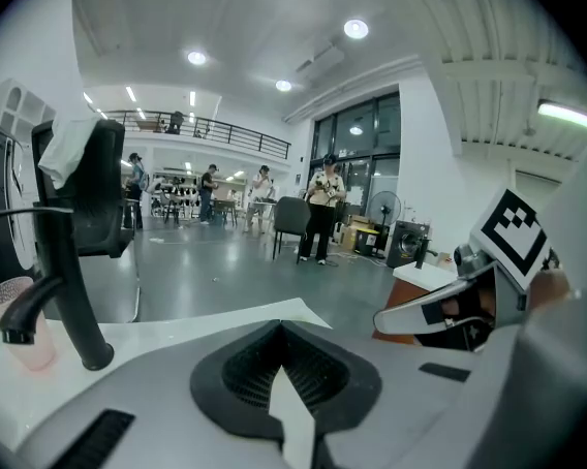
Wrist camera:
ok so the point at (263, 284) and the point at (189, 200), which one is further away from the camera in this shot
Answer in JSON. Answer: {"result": "point at (189, 200)"}
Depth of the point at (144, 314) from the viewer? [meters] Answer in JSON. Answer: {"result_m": 0.59}
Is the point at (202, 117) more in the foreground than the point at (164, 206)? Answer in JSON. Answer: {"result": false}
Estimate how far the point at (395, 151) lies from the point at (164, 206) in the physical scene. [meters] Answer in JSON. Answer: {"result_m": 6.22}
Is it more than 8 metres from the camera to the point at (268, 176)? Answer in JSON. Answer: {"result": false}
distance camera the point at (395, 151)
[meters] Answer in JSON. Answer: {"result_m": 3.17}
